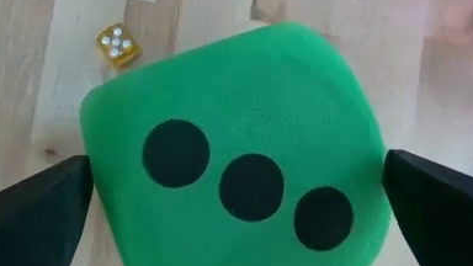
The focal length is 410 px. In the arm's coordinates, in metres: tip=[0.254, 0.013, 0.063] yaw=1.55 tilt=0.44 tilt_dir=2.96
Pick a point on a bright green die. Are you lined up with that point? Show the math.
Bright green die: pixel (237, 185)
Going straight down, the gripper lands at: (249, 176)
Gap right in the picture: about -0.004 m
Gap up in the picture: about -0.002 m
Picture right, in the arm's axes = (cos(yaw), sin(yaw)) = (cos(1.55), sin(1.55)) = (0.021, 1.000)
Picture up, in the arm's axes = (-sin(yaw), cos(yaw)) = (-1.000, 0.021)
Move = gap right * picture right + gap up * picture up = -0.004 * (0.021, 1.000) + (-0.002) * (-1.000, 0.021) = (0.002, -0.004) m
Target = tip + move = (0.254, 0.013) + (0.002, -0.004) = (0.256, 0.009) m
Length of the move = sqrt(0.002^2 + (-0.004)^2) = 0.004 m
Lined up (within 0.02 m)? 0.004 < 0.02, so yes
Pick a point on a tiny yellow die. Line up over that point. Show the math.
Tiny yellow die: pixel (115, 44)
Going straight down, the gripper lands at: (249, 176)
Gap right in the picture: about -0.046 m
Gap up in the picture: about 0.048 m
Picture right, in the arm's axes = (cos(yaw), sin(yaw)) = (cos(1.55), sin(1.55)) = (0.021, 1.000)
Picture up, in the arm's axes = (-sin(yaw), cos(yaw)) = (-1.000, 0.021)
Move = gap right * picture right + gap up * picture up = -0.046 * (0.021, 1.000) + 0.048 * (-1.000, 0.021) = (-0.049, -0.045) m
Target = tip + move = (0.254, 0.013) + (-0.049, -0.045) = (0.205, -0.032) m
Length of the move = sqrt((-0.049)^2 + (-0.045)^2) = 0.067 m
Lined up already (within 0.02 m)? 0.067 >= 0.02, so no
